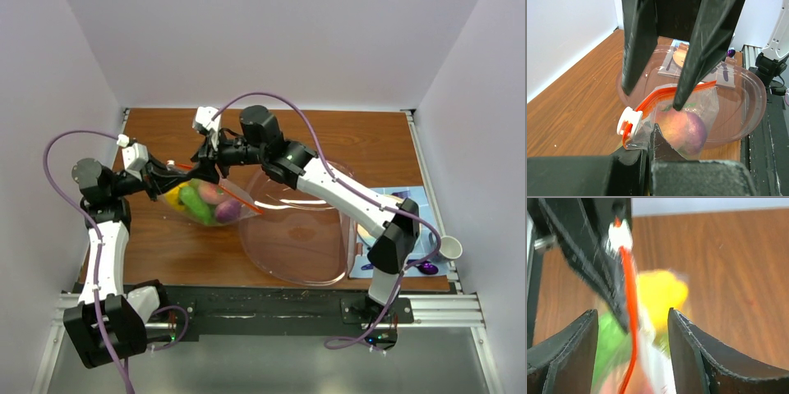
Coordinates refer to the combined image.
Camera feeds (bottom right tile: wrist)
What is the lateral distance, with direction, from the gripper tips to the red zip strip located at (x=629, y=285)? I need it in cm. My estimate is 0.2 cm left.
If the end effector travels 1 cm straight along where it's pointed, does it stop short of the red zip strip located at (x=629, y=285)? yes
